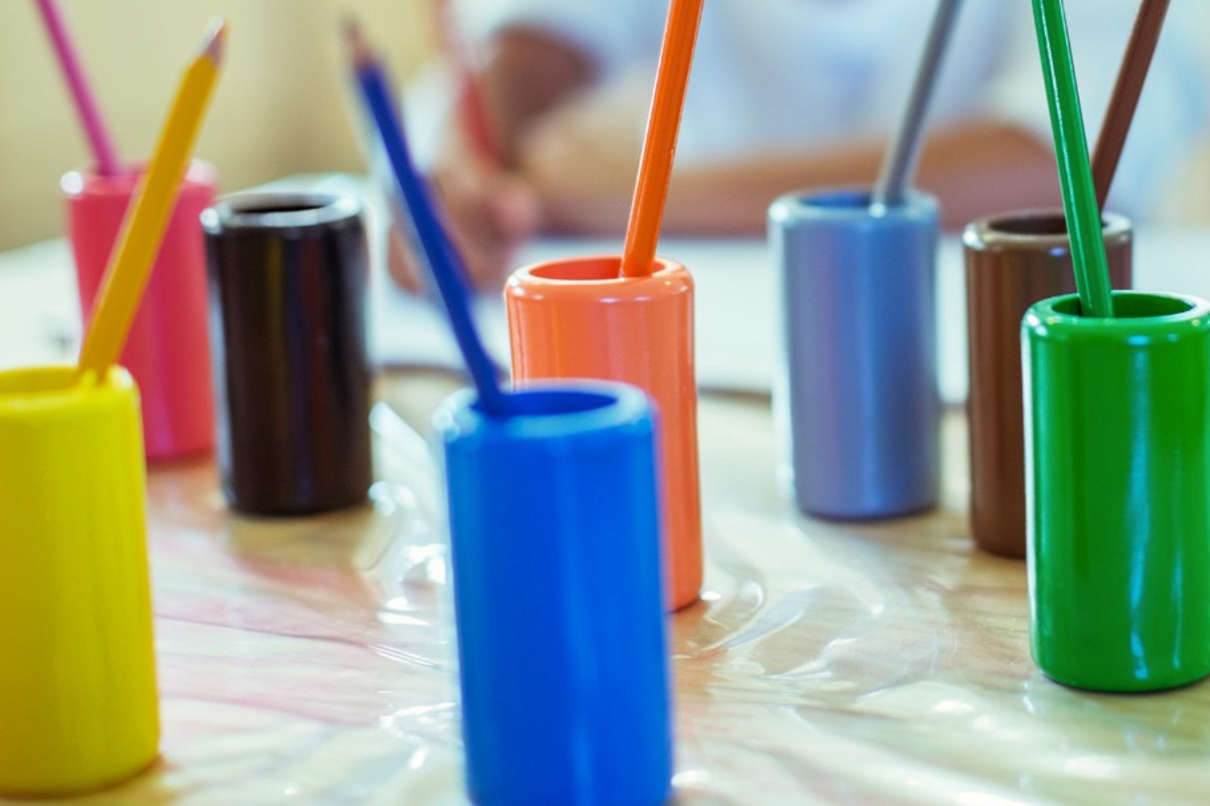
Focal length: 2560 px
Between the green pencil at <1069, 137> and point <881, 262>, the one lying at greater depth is point <881, 262>.
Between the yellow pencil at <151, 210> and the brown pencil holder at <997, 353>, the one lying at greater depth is the brown pencil holder.
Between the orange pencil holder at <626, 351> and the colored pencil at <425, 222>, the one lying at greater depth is the orange pencil holder.
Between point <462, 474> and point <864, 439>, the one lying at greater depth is point <864, 439>.
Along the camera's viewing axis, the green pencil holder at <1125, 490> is 59 cm out.
